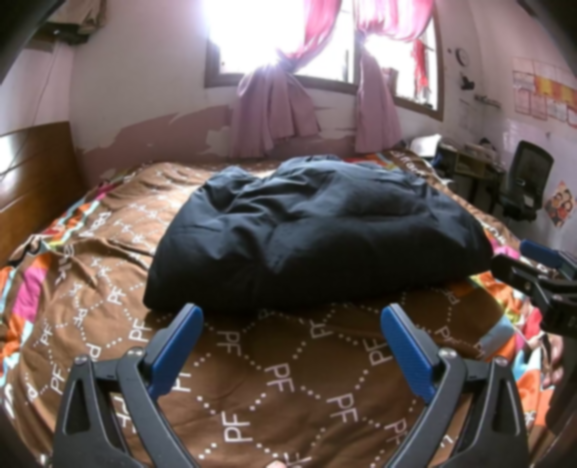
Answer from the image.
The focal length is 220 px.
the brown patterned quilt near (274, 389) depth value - 0.175 m.
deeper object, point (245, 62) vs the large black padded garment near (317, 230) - Point (245, 62).
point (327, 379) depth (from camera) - 0.180 m.
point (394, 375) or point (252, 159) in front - Point (394, 375).
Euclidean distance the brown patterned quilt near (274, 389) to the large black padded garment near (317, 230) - 0.169 m.
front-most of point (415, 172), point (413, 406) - Point (413, 406).
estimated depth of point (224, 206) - 0.302 m.
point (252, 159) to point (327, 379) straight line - 1.066 m.
